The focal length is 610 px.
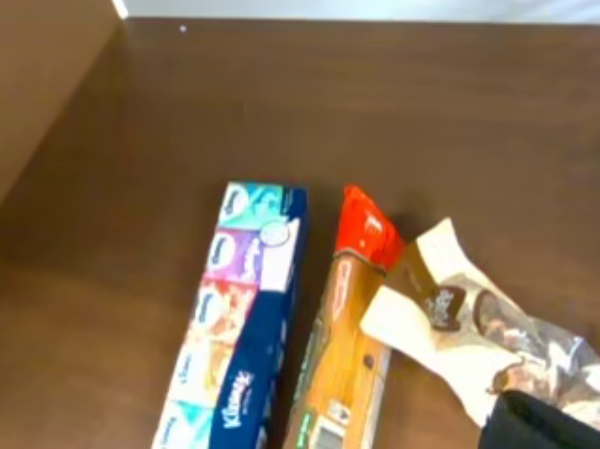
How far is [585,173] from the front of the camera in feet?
1.950

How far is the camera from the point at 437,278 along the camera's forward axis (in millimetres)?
519

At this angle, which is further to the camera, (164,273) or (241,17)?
(241,17)

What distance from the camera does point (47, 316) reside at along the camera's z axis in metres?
0.584

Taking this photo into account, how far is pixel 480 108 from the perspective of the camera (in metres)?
0.658

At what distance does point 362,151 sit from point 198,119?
7.87 inches

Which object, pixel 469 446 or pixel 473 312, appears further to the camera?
pixel 473 312

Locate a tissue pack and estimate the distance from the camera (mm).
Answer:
(236, 335), 489 mm

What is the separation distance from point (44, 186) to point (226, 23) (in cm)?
33.1

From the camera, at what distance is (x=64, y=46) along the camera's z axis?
2.467 ft

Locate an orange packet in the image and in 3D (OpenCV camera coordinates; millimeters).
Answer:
[335,372], at (24, 108, 458)

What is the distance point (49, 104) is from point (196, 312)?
15.89 inches

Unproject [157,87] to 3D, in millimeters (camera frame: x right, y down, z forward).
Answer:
(-183, -176, 762)

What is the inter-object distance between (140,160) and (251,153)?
13.2cm

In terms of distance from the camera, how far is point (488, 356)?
0.445m

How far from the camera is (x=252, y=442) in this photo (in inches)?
17.67

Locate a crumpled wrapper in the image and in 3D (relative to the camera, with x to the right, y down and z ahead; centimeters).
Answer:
(508, 335), at (14.7, 8.0, 47.4)

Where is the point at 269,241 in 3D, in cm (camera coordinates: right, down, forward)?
(-2.8, 1.4, 53.4)

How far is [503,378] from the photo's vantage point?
45.5 centimetres

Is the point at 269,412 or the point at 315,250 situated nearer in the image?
the point at 269,412
